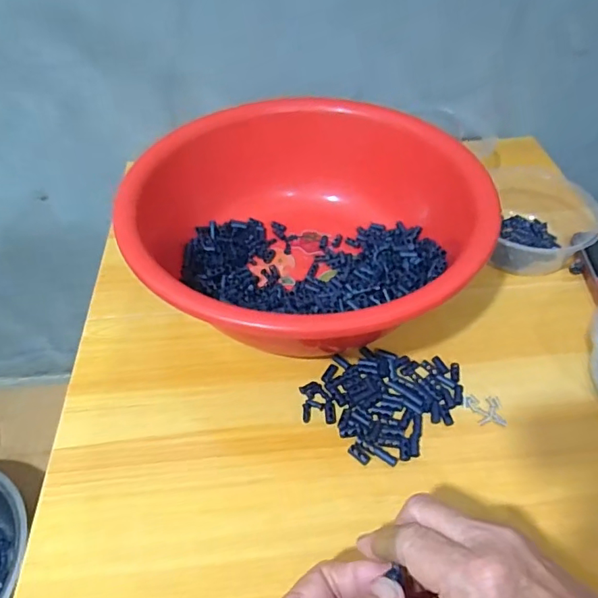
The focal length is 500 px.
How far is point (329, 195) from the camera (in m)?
0.437
